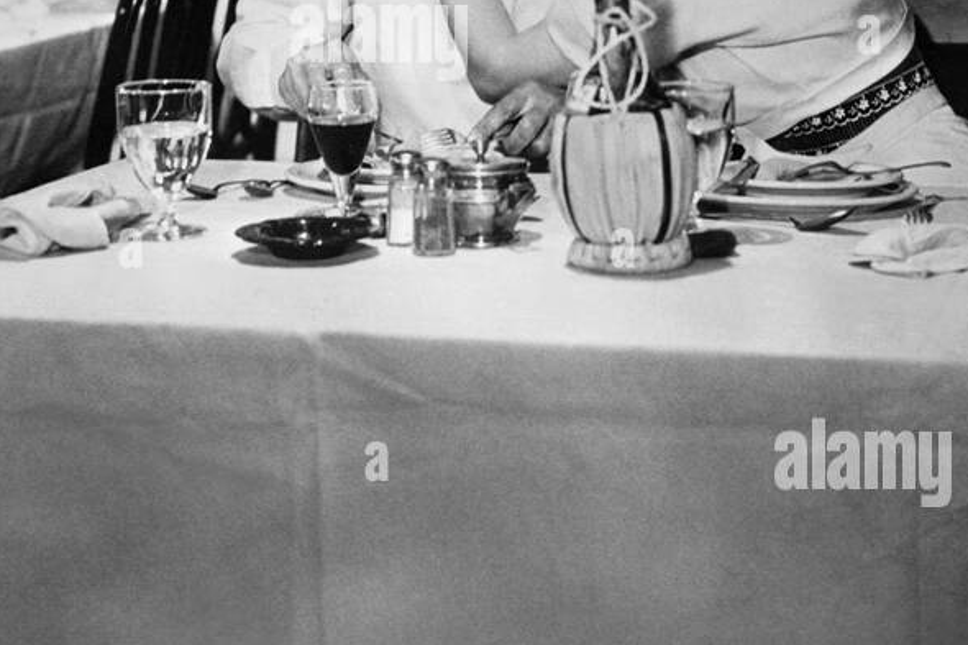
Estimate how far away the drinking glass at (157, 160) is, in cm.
175.4
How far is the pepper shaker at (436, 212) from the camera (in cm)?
167.7
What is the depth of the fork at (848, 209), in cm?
174.9
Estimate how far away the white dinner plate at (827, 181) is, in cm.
178.2
